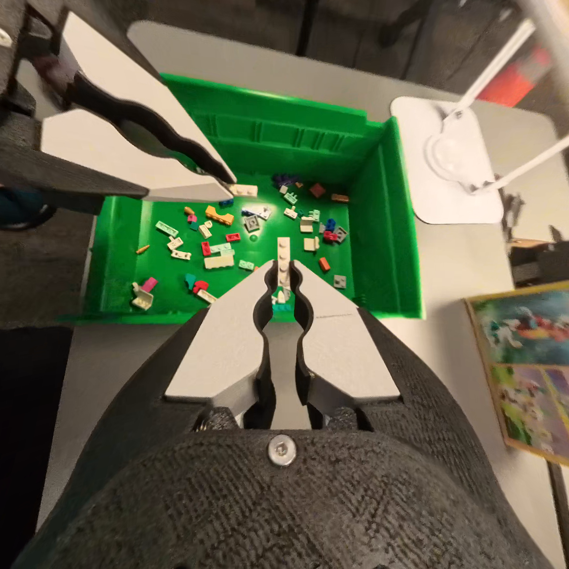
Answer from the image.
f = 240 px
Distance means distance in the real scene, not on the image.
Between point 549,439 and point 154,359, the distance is 41.2 centimeters.
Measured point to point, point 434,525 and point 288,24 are 191.1 centimeters apart.
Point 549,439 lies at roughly 26.4 centimeters from the camera.
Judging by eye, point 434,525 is 4.0 centimeters from the camera.
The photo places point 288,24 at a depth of 128.9 centimeters.
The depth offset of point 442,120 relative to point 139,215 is 13.2 centimeters.
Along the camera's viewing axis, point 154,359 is 7.5 centimeters out.
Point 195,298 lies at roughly 27.0 centimeters from the camera.
